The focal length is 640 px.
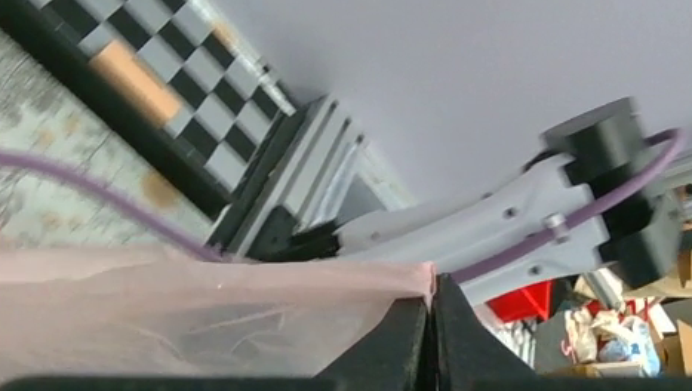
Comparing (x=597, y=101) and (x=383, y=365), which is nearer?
(x=383, y=365)

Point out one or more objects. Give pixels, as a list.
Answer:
- pink trash bag (65, 325)

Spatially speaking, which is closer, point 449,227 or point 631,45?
point 449,227

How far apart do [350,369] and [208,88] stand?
0.59 metres

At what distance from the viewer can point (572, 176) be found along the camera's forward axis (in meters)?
0.33

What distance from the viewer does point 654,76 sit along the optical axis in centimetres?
72.2

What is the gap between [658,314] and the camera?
11.940 feet

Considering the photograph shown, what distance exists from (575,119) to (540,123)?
1.523 ft

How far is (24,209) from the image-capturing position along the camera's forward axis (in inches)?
20.17

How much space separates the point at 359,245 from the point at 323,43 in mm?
391

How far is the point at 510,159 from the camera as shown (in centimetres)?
85.4

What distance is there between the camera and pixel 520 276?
33.9 cm

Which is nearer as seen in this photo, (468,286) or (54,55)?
(468,286)

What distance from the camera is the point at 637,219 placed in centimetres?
33.6

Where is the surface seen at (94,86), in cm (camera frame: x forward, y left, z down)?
(56.6, 20.6, -9.1)

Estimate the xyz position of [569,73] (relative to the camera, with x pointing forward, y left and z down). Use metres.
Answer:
(0.750, -0.275, -0.150)

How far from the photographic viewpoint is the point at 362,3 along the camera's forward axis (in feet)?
2.53

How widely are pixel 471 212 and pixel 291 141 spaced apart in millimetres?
488
